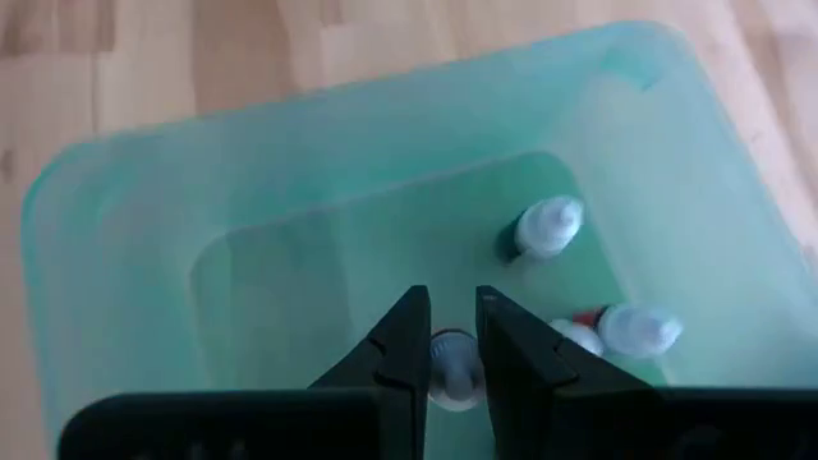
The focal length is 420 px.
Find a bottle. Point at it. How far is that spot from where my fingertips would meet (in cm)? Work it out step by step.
Where the fingertips would meet: pixel (456, 302), depth ≈ 10.9 cm
Bottle: pixel (458, 377), depth ≈ 9.1 cm
Forward = object depth - fingertip depth = 9.1 - 10.9 = -1.8 cm
Right of the fingertips ≈ -0.1 cm
Down from the fingertips ≈ 1.3 cm
Total distance = sqrt(forward^2 + right^2 + down^2) = sqrt((-1.8)^2 + (-0.1)^2 + 1.3^2) = 2.2 cm
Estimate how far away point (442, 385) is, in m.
0.09
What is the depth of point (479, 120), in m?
0.19
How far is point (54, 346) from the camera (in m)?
0.14
